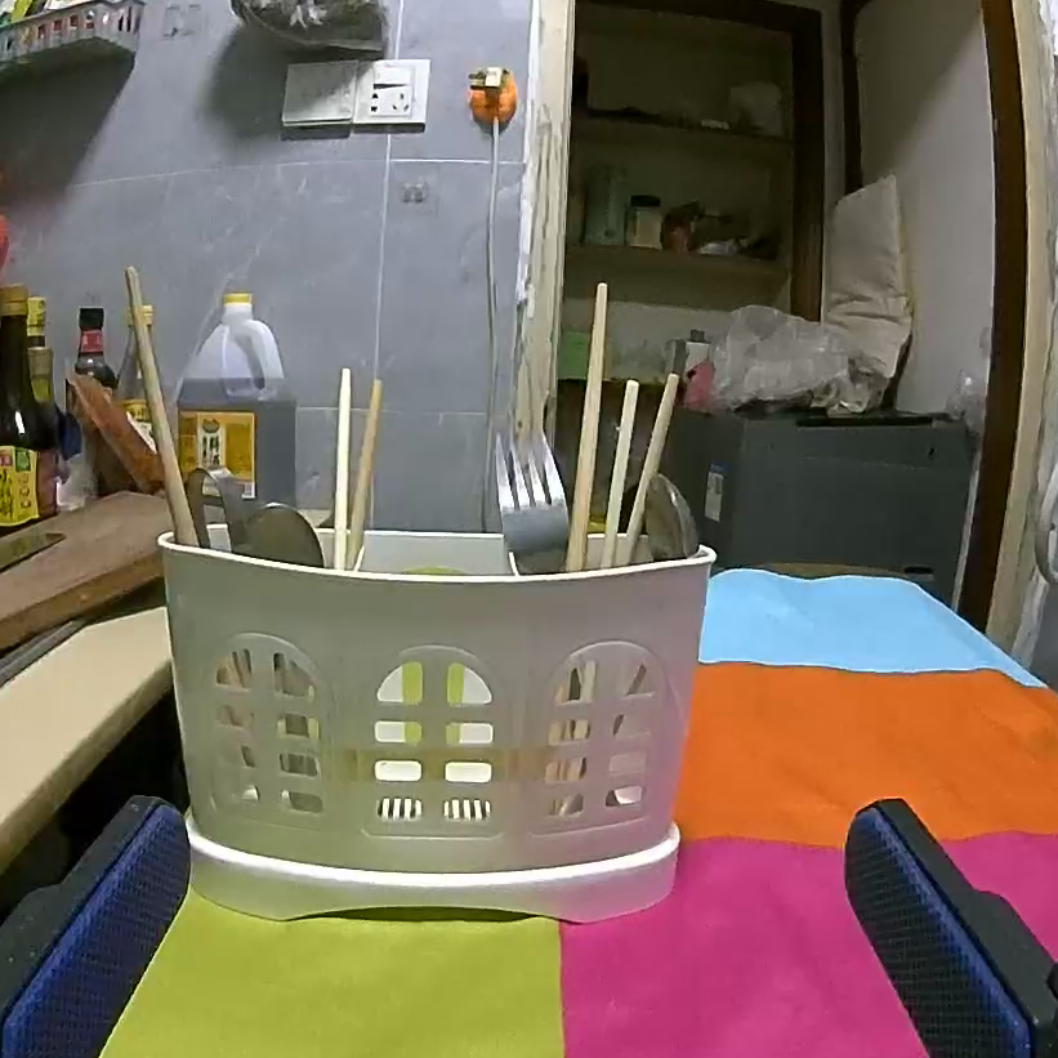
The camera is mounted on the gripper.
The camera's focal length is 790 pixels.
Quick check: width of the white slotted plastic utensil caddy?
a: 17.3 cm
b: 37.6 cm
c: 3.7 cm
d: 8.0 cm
a
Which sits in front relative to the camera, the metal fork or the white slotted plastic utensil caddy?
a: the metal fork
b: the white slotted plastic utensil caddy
b
